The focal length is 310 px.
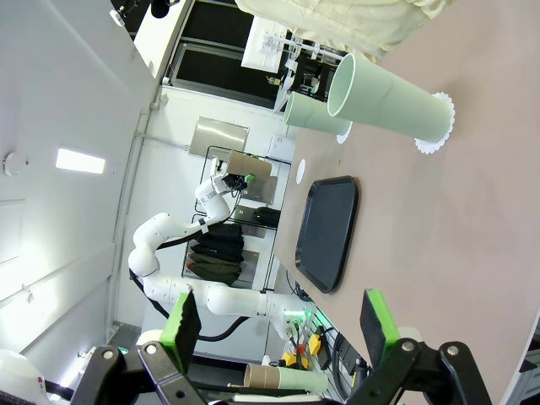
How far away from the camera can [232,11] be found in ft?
13.94

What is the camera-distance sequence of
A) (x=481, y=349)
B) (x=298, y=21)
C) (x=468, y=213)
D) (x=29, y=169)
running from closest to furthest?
(x=481, y=349) → (x=468, y=213) → (x=298, y=21) → (x=29, y=169)

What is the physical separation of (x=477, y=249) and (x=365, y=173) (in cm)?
34.4

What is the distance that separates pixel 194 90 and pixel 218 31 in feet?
3.61

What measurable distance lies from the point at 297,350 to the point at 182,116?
13.382 ft

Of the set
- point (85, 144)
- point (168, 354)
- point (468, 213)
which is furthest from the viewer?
point (85, 144)

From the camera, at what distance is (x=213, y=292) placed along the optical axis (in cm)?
105.0

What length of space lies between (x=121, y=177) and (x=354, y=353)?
3945 mm

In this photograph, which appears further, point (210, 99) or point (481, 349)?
point (210, 99)

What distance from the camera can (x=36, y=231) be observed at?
1966 millimetres

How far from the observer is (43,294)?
83.17 inches

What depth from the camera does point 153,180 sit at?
432.2cm

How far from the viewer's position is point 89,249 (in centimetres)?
314.7

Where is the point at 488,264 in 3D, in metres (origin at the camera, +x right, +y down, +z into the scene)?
(0.226, 0.054, 0.261)

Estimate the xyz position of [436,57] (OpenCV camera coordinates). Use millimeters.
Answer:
(265, -251, 398)

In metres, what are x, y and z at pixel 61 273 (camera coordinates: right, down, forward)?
(-2.062, 0.592, 2.445)

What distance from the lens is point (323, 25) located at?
76.8 cm

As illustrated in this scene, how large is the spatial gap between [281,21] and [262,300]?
989 mm

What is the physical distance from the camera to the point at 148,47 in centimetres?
361.9

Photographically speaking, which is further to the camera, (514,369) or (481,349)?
(481,349)

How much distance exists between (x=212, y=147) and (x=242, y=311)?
3678 millimetres

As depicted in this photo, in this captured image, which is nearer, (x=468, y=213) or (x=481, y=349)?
(x=481, y=349)

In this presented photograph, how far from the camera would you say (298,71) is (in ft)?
9.47
